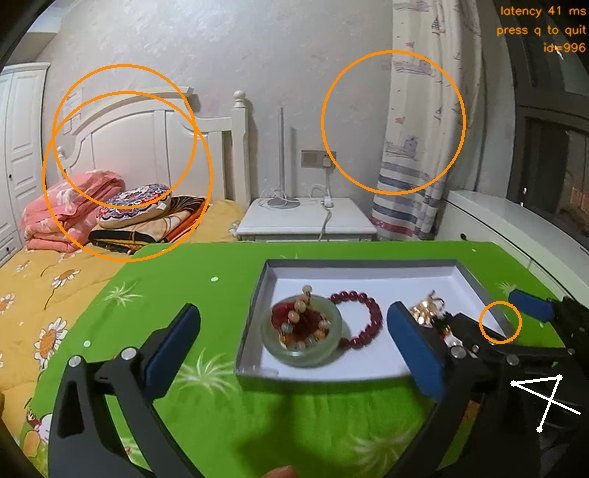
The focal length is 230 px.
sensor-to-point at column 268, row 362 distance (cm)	19
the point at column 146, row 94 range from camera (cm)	81
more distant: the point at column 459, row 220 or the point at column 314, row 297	point at column 459, row 220
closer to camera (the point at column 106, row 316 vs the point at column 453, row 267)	point at column 106, row 316
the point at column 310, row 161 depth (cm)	109
